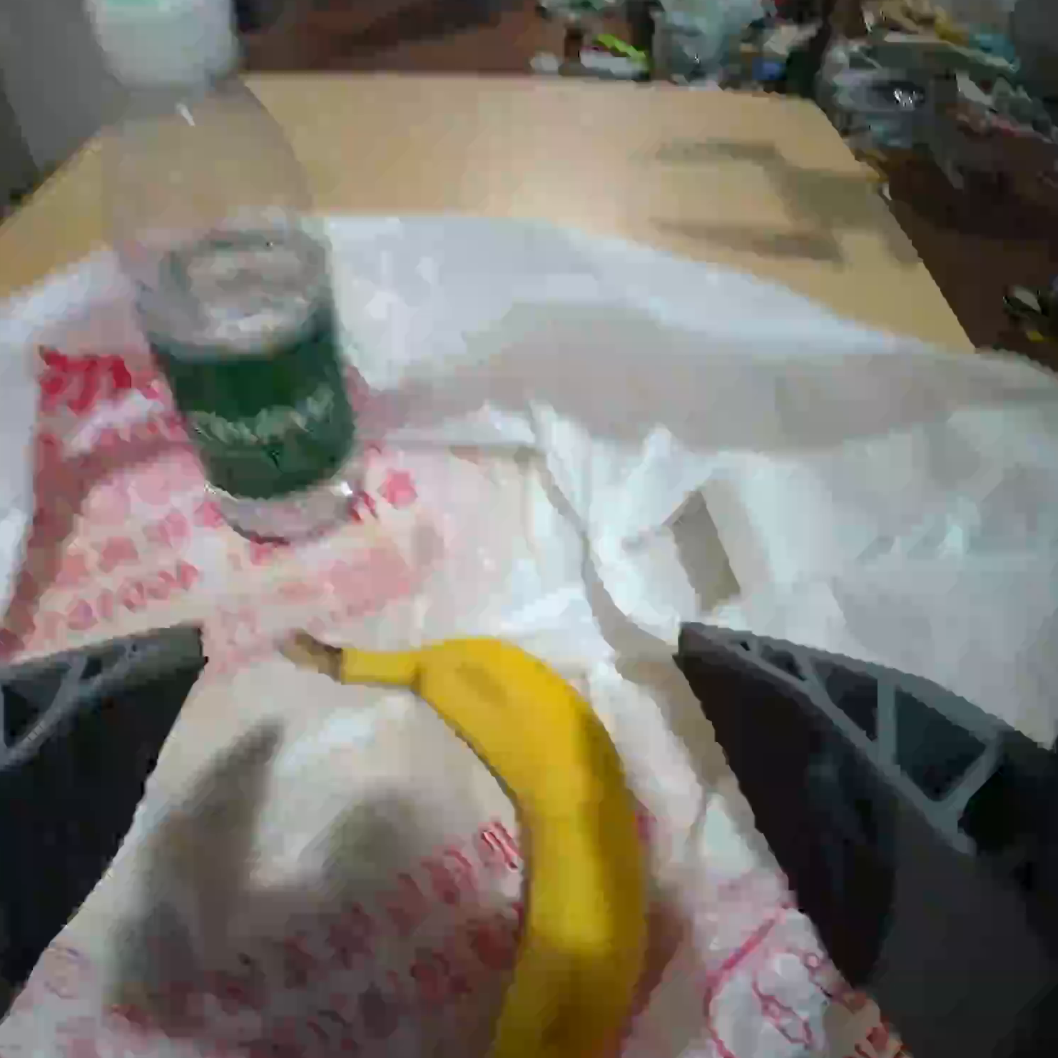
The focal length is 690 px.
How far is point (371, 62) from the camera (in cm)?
287.1
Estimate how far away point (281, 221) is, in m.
0.183
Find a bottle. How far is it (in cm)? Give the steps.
Location: (222, 250)
Edge pixels: (133, 285), (310, 219)
Span in the image = √((310 − 133)² + (285 − 219)²) = 189 px
True span ≈ 5.1 cm
Distance from the camera = focal length × true span ÷ span in the image = 690 × 5.1 ÷ 189 = 18.6 cm
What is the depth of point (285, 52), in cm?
302.0
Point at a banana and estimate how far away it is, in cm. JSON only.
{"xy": [526, 723], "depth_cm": 18.8}
